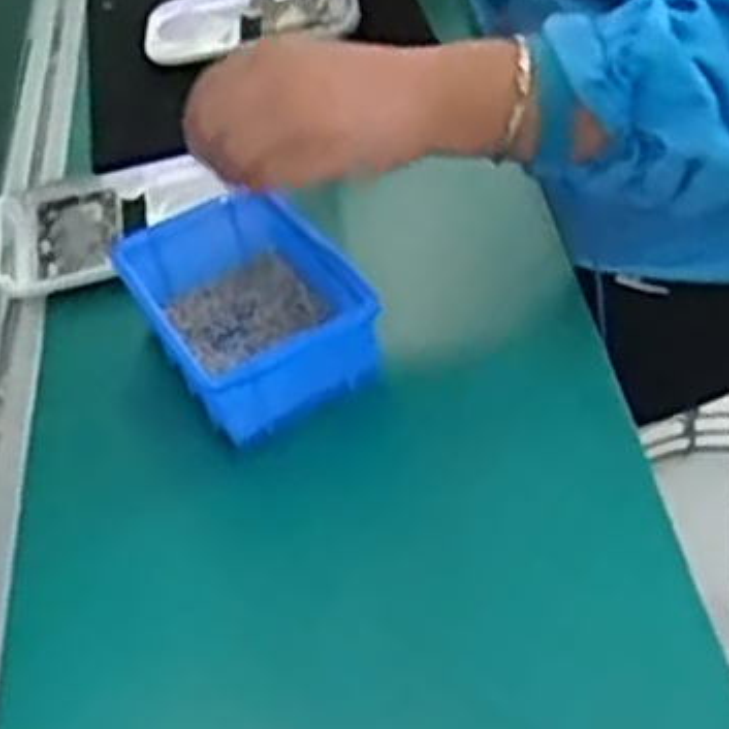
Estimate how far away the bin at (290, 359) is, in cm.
68.5
